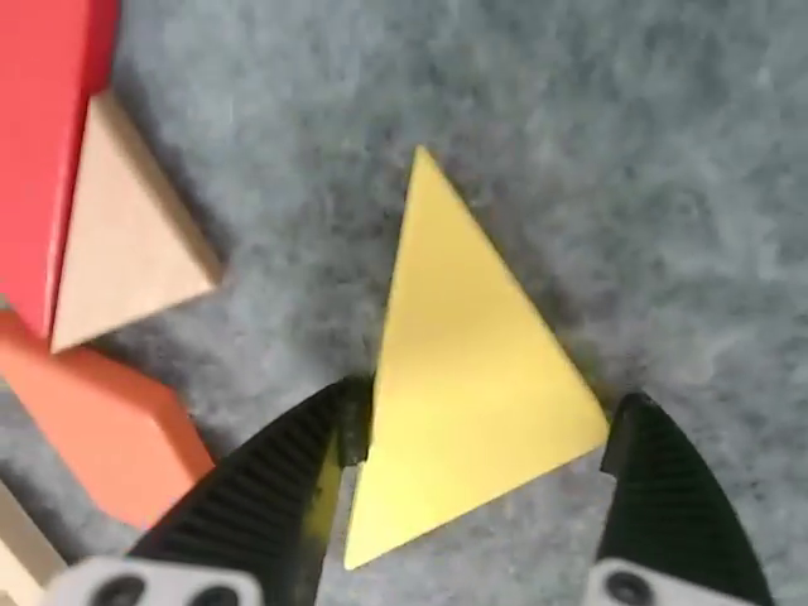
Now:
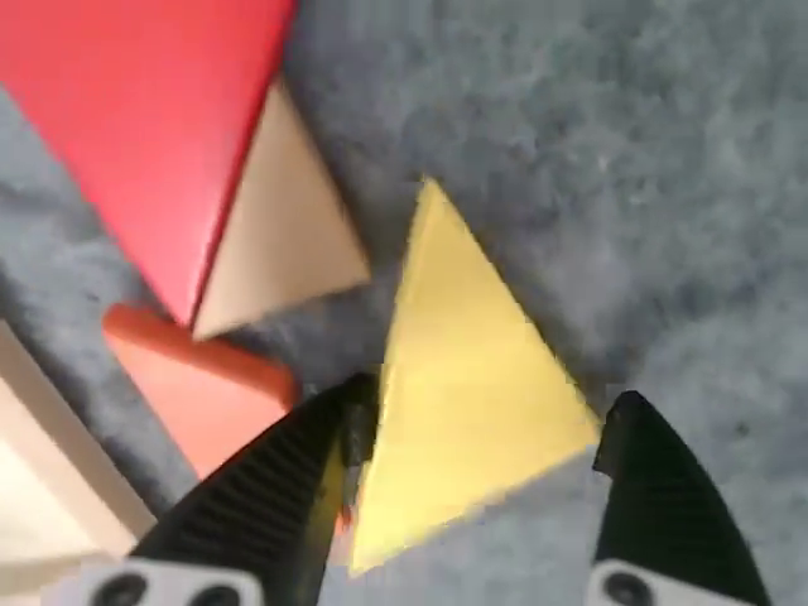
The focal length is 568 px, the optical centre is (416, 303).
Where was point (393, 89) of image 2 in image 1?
[225, 95]
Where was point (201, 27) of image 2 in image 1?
[23, 41]
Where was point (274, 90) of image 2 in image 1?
[97, 94]
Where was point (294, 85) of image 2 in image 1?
[132, 96]
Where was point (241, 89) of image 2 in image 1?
[64, 95]
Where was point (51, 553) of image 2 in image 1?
out of view
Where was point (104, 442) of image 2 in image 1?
[0, 468]
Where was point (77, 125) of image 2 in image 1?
out of view
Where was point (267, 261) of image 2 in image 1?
[114, 267]
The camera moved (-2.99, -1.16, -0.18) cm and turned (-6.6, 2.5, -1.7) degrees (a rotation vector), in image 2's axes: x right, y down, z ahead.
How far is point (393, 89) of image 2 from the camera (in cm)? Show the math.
In image 1: (225, 95)
Lens distortion: small
Corrected for the turn = (225, 95) rotated by (6.6, -2.5, 1.7) degrees = (194, 7)
Disparity in x = 194 - 393 = -199 px
Pixels from centre = 194 - 416 = -222 px
Depth = (focal length · move right - pixels from centre · move ahead) / disparity = (568 · (-2.99) - (-222) · (-0.18)) / (-199) = (-1698.32 - 39.96) / (-199) = -1738.28 / (-199) = 8.7 cm
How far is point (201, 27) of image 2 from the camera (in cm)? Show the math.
In image 1: (23, 41)
Lens distortion: small
Corrected for the turn = (23, 41) rotated by (6.6, -2.5, 1.7) degrees = (-33, -67)
Disparity in x = -33 - 201 = -234 px
Pixels from centre = -33 - 416 = -449 px
Depth = (focal length · move right - pixels from centre · move ahead) / disparity = (568 · (-2.99) - (-449) · (-0.18)) / (-234) = (-1698.32 - 80.82) / (-234) = -1779.14 / (-234) = 7.6 cm
